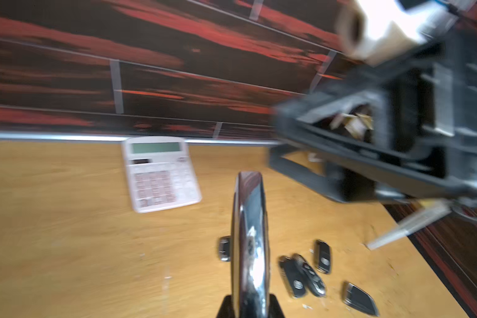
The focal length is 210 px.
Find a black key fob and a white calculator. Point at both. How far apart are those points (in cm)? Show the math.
Black key fob: pixel (321, 248), depth ≈ 44.4 cm
White calculator: pixel (161, 174), depth ≈ 40.4 cm
Gap in the image plane ≈ 35.7 cm
Depth gap = 44.4 − 40.4 = 4.0 cm
Total distance = √(gap in the image plane² + depth gap²) = √(35.7² + 4.0²) = 35.9 cm
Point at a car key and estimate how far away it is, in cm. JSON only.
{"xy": [313, 281], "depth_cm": 38.4}
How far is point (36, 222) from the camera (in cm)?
30.5
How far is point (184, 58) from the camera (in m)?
0.397
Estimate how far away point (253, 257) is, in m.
0.068
